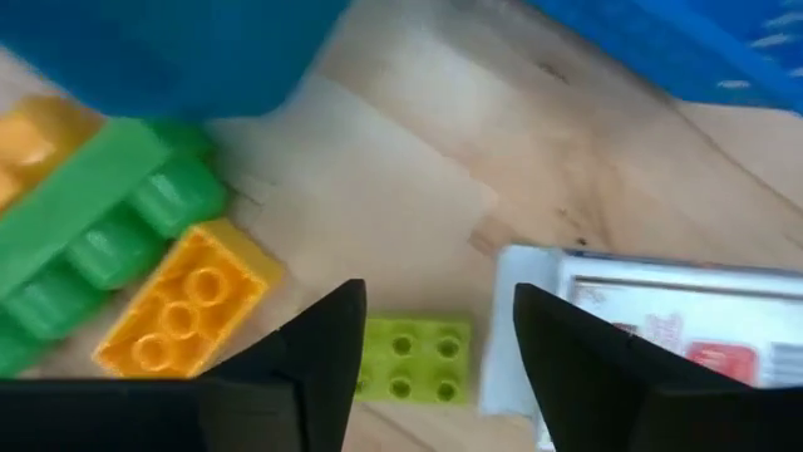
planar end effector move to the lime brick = left: 0.6 centimeters, down: 4.0 centimeters
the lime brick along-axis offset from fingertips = 2.5 centimeters
